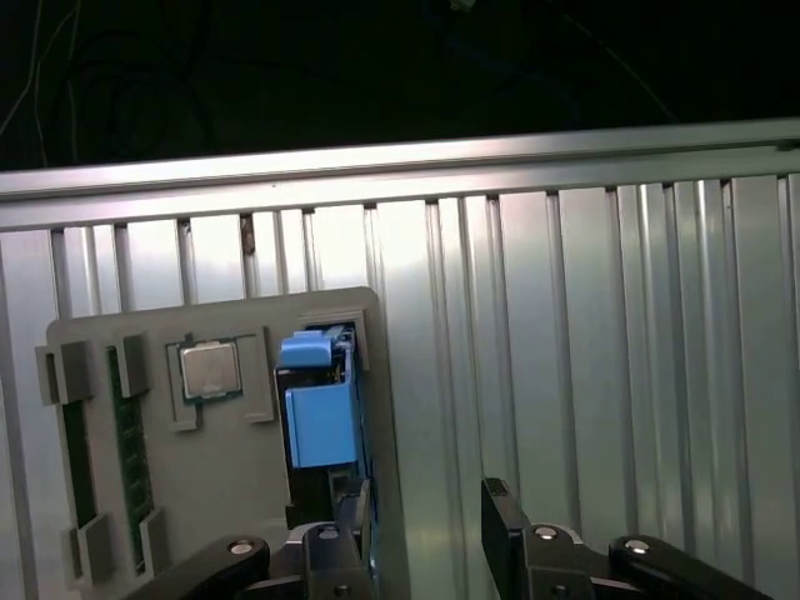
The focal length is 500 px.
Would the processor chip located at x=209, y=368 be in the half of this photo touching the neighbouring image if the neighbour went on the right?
no
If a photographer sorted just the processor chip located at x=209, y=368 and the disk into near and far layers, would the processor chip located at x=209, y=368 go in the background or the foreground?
the background
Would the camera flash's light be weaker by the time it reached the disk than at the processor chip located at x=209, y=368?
no
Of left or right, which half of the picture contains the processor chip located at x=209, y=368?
left
